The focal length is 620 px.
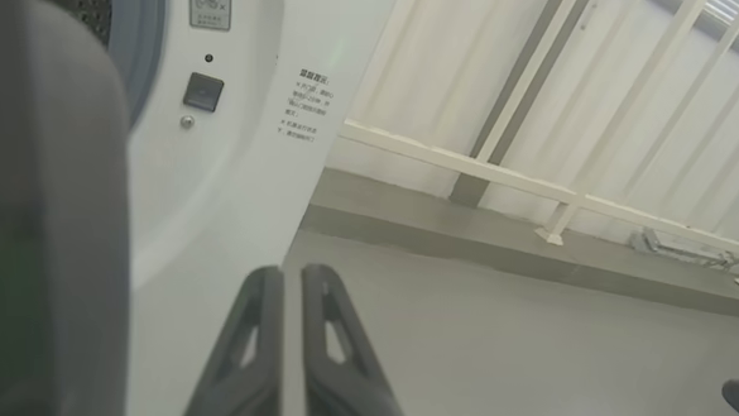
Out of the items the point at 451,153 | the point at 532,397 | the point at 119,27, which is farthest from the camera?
the point at 451,153

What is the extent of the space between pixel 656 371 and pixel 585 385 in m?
0.318

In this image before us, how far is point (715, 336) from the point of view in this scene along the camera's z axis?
1.959 metres

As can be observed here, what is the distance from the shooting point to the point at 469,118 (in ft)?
5.333

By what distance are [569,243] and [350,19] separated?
1.646 meters

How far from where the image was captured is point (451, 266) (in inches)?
63.18

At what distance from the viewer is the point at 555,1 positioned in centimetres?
154.0

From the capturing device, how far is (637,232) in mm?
1981

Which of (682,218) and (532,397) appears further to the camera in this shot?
(682,218)

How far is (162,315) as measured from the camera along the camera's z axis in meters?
0.435

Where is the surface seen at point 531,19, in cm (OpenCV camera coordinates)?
(38.7, -45.1, 154.6)

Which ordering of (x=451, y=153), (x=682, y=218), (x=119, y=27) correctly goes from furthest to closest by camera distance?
(x=682, y=218) → (x=451, y=153) → (x=119, y=27)

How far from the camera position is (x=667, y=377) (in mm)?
1553

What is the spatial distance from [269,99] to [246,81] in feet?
0.065

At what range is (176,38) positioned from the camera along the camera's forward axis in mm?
369

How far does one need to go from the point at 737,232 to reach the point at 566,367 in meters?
1.118

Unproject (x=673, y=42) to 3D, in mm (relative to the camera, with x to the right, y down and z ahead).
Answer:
(775, -422, 1665)

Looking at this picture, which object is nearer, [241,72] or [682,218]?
[241,72]

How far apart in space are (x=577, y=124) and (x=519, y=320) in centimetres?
58.7

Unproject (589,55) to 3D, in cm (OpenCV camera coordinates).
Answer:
(55.5, -38.6, 164.2)

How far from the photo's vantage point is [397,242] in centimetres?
155.0

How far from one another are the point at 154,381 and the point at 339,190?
3.630 ft

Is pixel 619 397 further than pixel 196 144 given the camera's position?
Yes
